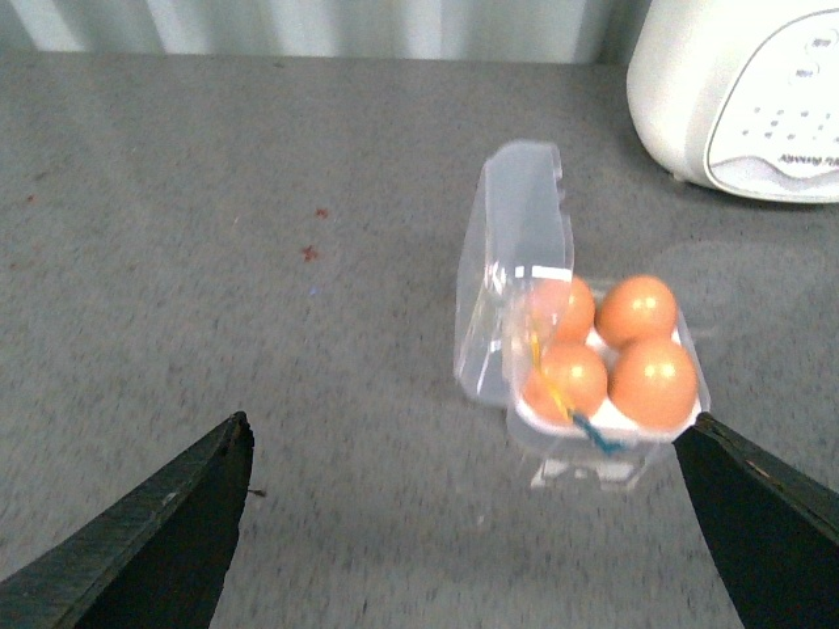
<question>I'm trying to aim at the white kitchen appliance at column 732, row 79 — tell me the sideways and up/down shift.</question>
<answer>Right: 20.3 cm, up: 3.7 cm</answer>
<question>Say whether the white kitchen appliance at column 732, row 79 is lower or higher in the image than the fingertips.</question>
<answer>Higher</answer>
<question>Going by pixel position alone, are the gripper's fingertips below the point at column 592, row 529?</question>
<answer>No</answer>
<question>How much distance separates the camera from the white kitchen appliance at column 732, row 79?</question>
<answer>34.8 cm</answer>
